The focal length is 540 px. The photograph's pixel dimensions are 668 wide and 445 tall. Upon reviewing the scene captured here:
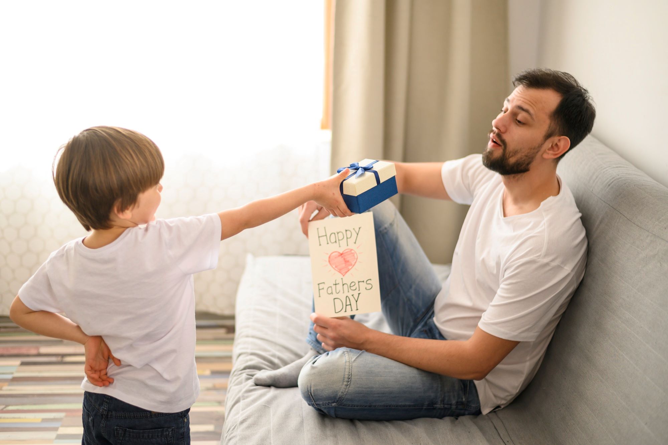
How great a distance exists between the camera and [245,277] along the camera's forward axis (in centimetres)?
201

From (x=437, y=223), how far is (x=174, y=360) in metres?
1.39

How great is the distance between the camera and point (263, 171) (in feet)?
7.81

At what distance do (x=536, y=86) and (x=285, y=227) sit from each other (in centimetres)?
140

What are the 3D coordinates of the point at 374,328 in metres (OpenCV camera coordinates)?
(0.13, 0.33, 1.68)

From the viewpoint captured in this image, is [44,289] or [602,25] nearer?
[44,289]

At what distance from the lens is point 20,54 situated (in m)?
2.19

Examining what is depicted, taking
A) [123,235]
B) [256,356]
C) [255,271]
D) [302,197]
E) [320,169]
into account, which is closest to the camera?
[123,235]

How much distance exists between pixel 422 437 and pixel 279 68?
1.62m

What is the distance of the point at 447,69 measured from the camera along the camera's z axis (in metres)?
2.17

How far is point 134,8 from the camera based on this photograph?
7.10ft

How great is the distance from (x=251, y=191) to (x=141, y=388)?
1394 millimetres

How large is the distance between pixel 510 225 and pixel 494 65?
1125 millimetres

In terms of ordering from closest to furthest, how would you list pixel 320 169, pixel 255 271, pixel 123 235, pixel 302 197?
pixel 123 235 → pixel 302 197 → pixel 255 271 → pixel 320 169

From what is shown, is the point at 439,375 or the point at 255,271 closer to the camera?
the point at 439,375

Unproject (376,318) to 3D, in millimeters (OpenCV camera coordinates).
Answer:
(139, 310, 1738)

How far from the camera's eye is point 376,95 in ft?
6.89

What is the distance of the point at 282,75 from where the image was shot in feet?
7.49

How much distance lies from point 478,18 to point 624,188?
3.88 feet

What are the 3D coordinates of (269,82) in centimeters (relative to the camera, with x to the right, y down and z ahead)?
(-27, -60, 229)

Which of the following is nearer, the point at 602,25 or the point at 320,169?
the point at 602,25

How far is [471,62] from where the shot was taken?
7.21 feet

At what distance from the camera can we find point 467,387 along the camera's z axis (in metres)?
1.31
